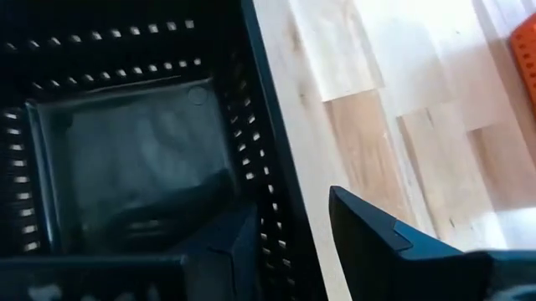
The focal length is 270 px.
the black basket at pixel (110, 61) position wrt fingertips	9.1 centimeters to the left, then 5.1 centimeters up, then 4.5 centimeters forward
